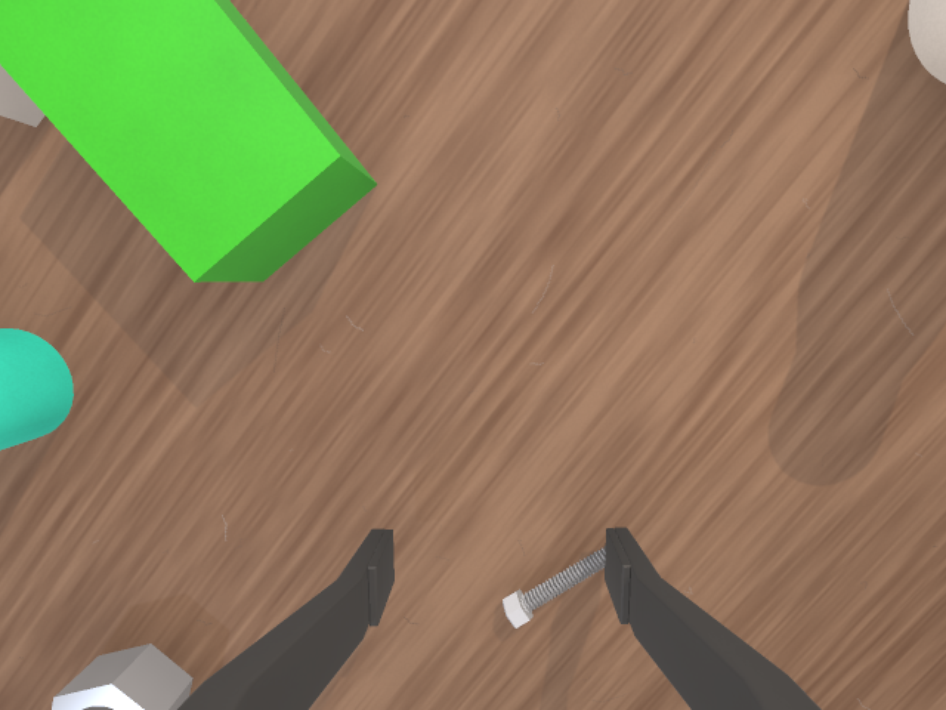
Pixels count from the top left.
Depth-wise, along the approach, the bolt lies in front of the fingers by 5 mm.
The lateral offset of the block seen at [184, 124] from the gripper fingertips is 70 mm to the left.
The vertical component of the bolt's offset from the gripper axis, in the wrist image, is 15 mm down.
The block seen at [184, 124] lies at roughly 109 mm from the camera.
From the fingertips, the distance to the spot at [8, 611] comes to 166 mm.
The straight-line distance between the gripper tips and the spot at [738, 592] is 84 mm.
The remaining forward travel before the fingers are even with the spot at [569, 185] is 9 mm.
